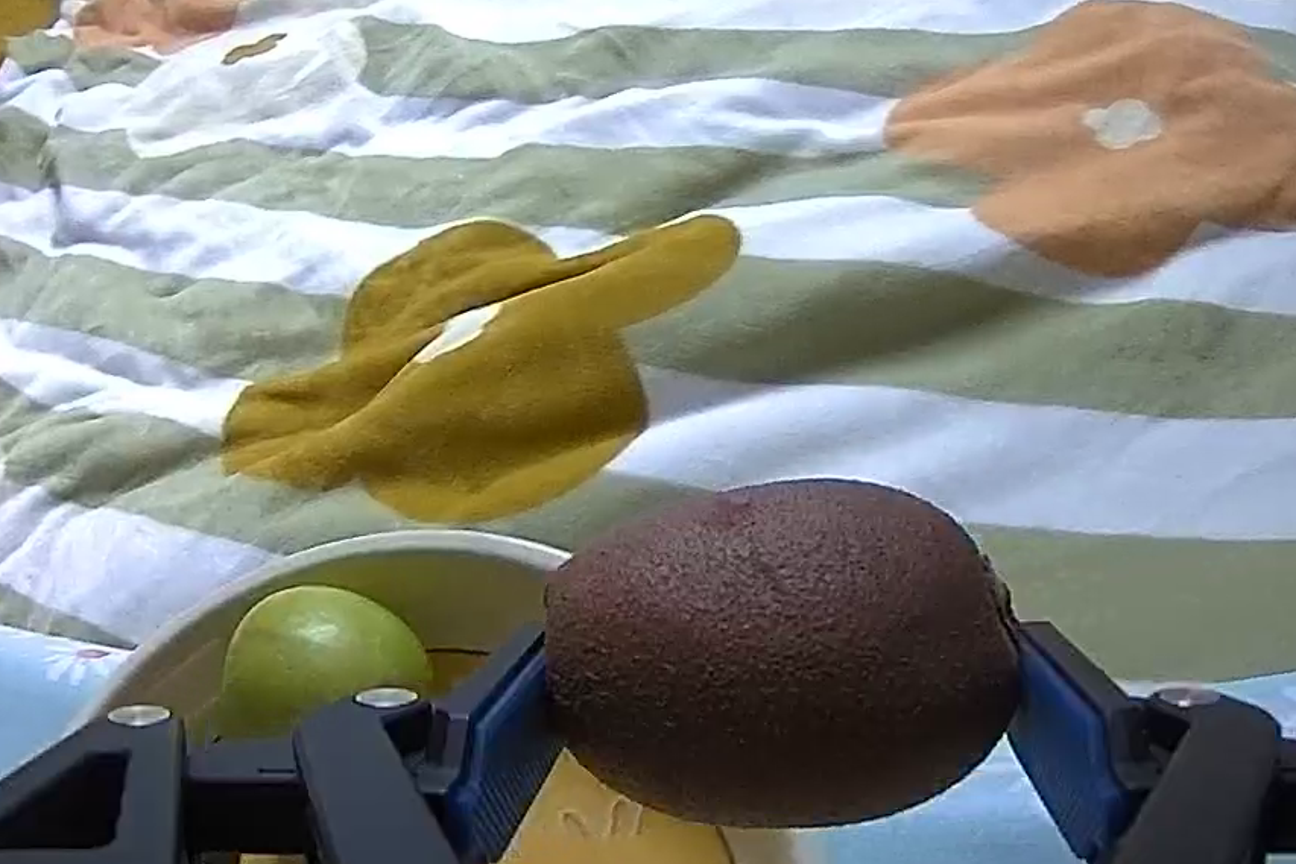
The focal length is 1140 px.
Operator: If the image were mirrored left to right before planning, on which side, left or right, would the green apple at x=312, y=644 appear?
[A] right [B] left
Robot: A
Operator: Tap the green apple at x=312, y=644 on its left side, camera view. Does the green apple at x=312, y=644 end up farther or closer, relative to the brown kiwi at x=777, y=650?
[A] farther [B] closer
Robot: B
Operator: Suppose the green apple at x=312, y=644 were placed in the brown kiwi at x=777, y=650's spot. Would it appear smaller in the camera image than it does now?
[A] yes [B] no
Robot: B
